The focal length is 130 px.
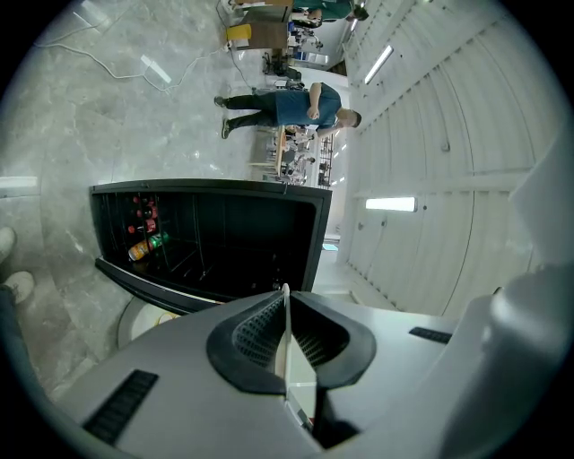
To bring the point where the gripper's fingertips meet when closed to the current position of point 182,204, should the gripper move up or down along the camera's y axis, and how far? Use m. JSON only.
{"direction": "up", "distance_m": 0.166}

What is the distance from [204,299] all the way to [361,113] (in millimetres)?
4573

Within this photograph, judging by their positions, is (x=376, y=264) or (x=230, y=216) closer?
(x=230, y=216)

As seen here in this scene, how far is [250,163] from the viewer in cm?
287.6

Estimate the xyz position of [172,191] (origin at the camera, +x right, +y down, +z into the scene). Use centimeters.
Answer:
(-28.9, -9.1, 28.1)

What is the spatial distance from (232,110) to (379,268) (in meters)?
3.787

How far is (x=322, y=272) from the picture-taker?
320.8 cm

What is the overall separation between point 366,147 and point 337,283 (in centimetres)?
336.4

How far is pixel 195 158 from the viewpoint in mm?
1122

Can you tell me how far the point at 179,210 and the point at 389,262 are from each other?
291.2 centimetres

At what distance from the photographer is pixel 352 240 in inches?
136.62

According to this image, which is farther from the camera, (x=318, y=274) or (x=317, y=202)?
(x=318, y=274)

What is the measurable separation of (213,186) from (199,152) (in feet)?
4.402

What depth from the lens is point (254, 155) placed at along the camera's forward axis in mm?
3233

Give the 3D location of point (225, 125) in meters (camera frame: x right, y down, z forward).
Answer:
(-0.821, -1.385, 1.496)

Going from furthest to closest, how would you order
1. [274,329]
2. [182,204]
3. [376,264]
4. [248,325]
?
1. [376,264]
2. [182,204]
3. [274,329]
4. [248,325]

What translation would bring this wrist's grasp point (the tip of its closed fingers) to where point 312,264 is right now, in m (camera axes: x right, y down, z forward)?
(0.060, 0.044, 0.231)

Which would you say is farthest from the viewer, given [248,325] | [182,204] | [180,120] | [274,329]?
[180,120]

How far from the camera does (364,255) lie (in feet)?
9.453

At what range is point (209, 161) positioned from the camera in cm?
140.4

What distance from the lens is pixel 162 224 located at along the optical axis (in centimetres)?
56.0

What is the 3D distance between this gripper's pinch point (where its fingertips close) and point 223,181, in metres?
0.280

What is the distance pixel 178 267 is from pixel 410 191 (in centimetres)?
277.9

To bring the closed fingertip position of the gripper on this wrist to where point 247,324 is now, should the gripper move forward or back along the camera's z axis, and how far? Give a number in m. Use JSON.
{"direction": "back", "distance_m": 0.046}

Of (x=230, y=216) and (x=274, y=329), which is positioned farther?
(x=230, y=216)

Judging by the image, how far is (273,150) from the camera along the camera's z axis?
337.2 centimetres

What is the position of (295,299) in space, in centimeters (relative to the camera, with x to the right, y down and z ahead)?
(0.7, 5.4, 9.4)
